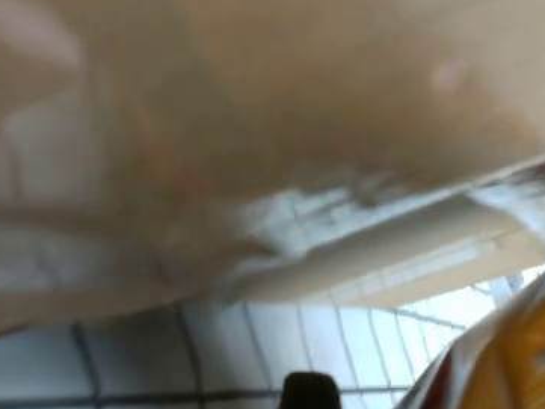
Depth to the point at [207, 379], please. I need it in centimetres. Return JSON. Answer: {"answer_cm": 24.3}
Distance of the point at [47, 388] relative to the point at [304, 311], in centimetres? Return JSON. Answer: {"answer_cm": 16.8}
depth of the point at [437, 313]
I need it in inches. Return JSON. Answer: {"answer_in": 21.9}
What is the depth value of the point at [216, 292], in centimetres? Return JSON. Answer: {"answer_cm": 23.9}
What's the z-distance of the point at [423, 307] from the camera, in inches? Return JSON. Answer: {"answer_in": 20.9}
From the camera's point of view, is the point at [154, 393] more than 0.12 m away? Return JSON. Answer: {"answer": true}
